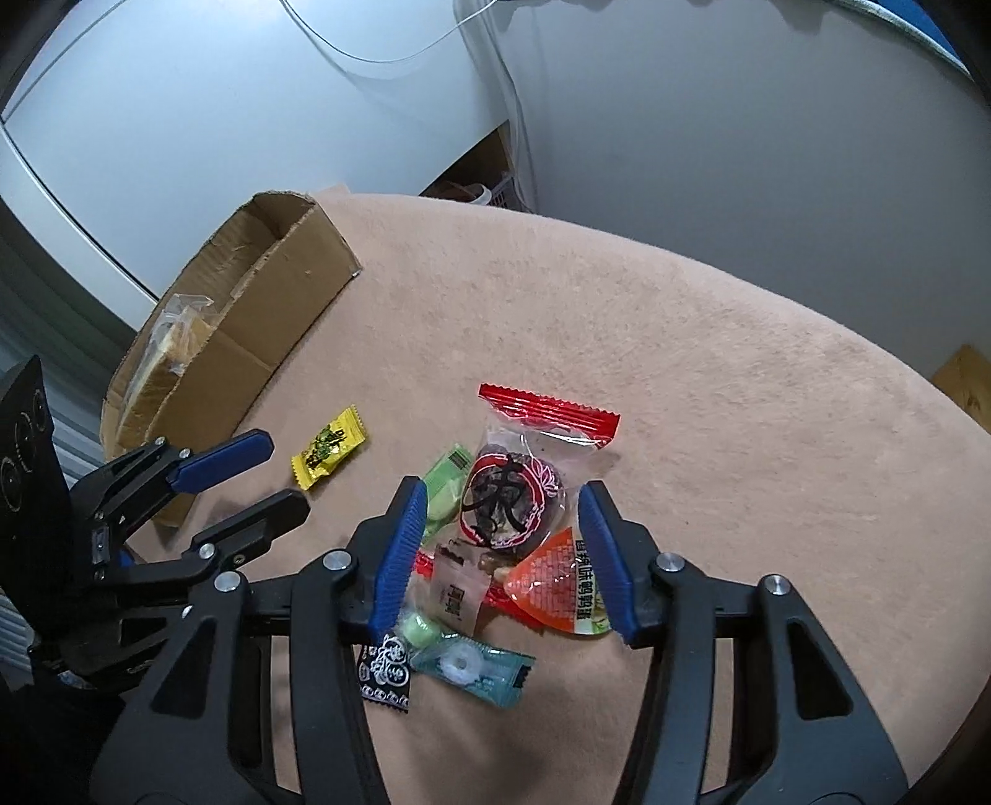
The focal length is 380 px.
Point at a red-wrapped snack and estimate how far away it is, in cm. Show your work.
Location: (538, 445)
Endpoints: (510, 557), (551, 397)
Size in pixels = √((551 − 510)² + (557 − 397)²) = 165 px
Real size ≈ 6.0 cm
Depth = focal length × real size ÷ size in pixels = 380 × 6.0 ÷ 165 = 13.8 cm
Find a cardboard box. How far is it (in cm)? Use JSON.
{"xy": [277, 261], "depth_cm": 19.4}
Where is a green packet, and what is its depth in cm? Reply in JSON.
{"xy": [445, 479], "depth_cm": 16.2}
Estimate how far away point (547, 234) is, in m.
0.216
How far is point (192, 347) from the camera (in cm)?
18.5
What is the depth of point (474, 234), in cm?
23.2
